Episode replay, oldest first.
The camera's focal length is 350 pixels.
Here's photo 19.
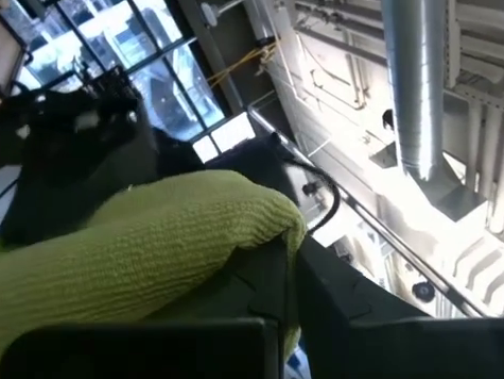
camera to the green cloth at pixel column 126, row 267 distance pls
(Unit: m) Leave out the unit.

0.08

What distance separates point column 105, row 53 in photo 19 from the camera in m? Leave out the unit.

4.43

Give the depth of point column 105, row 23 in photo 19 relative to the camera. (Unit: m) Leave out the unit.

4.30

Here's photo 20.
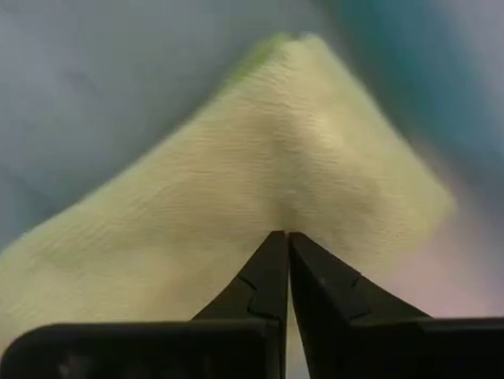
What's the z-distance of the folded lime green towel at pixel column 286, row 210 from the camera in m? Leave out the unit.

0.13

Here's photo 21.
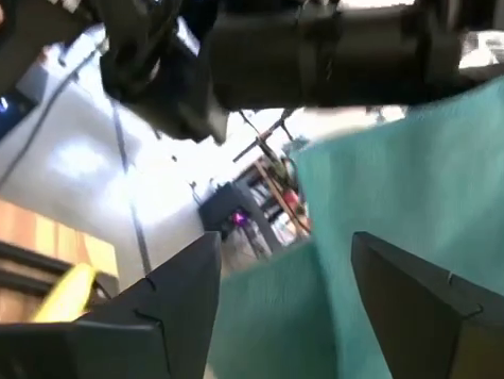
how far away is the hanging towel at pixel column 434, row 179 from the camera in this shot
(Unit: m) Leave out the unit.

0.16

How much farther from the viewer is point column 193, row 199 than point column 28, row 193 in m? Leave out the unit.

2.17

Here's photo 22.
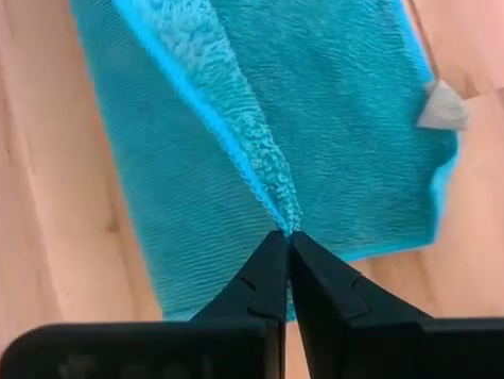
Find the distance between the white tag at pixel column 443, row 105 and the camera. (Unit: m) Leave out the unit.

0.16

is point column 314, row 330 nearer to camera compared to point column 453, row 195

yes

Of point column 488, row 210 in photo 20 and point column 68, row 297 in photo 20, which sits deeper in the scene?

point column 488, row 210 in photo 20

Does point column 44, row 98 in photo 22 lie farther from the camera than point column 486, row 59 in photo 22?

yes

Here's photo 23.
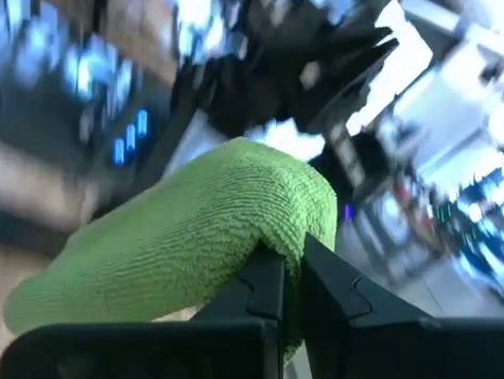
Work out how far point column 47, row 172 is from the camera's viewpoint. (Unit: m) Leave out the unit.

0.62

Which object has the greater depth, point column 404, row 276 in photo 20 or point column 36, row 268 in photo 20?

point column 404, row 276 in photo 20

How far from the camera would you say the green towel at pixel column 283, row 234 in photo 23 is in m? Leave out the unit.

0.09

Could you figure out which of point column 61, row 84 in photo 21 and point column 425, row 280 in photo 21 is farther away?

point column 61, row 84 in photo 21

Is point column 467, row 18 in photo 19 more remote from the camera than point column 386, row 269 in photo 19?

no

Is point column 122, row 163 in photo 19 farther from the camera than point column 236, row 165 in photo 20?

yes

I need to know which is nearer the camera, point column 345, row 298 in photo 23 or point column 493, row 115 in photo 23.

point column 345, row 298 in photo 23

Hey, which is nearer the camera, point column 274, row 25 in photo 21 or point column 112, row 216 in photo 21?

point column 274, row 25 in photo 21

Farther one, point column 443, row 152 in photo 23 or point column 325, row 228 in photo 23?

point column 443, row 152 in photo 23

